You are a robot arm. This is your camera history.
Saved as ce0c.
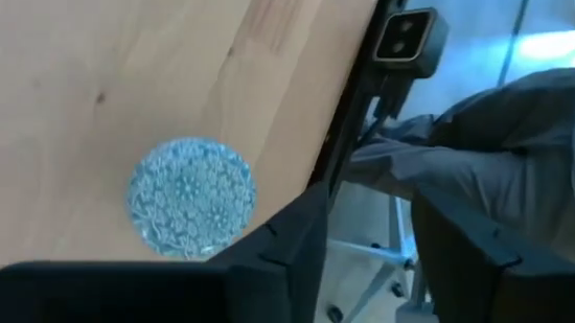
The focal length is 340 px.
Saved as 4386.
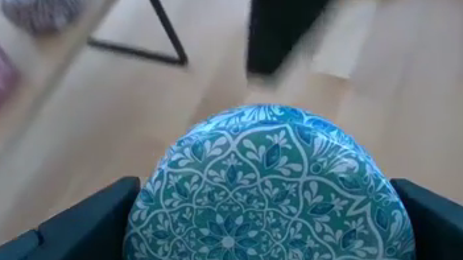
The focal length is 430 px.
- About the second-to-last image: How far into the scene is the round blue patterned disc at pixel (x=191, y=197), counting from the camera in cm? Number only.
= 16.8
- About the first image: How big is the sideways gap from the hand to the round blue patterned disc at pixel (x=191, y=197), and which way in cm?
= 8.3 left
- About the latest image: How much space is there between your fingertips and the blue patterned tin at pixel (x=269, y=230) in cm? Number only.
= 2.5
